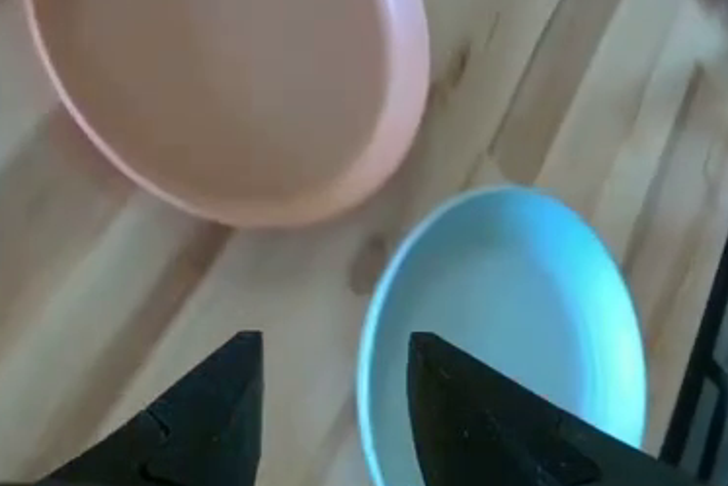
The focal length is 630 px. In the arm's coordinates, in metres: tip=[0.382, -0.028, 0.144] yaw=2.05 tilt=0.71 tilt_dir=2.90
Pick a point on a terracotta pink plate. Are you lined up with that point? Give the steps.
Terracotta pink plate: pixel (229, 14)
Spot straight below the gripper: (116, 358)
Offset right in the image ≈ 0.043 m
Offset up in the image ≈ 0.152 m
Image right, in the arm's axes = (cos(yaw), sin(yaw)) = (cos(2.05), sin(2.05)) = (-0.461, 0.887)
Image up, in the arm's axes = (-sin(yaw), cos(yaw)) = (-0.887, -0.461)
Move = offset right · image right + offset up · image up = 0.043 · (-0.461, 0.887) + 0.152 · (-0.887, -0.461) = (-0.155, -0.032) m
Target = tip + move = (0.382, -0.028) + (-0.155, -0.032) = (0.227, -0.060) m
Distance to move = √((-0.155)² + (-0.032)²) = 0.158 m
Lined up (within 0.02 m)? 0.158 ≥ 0.02, so no
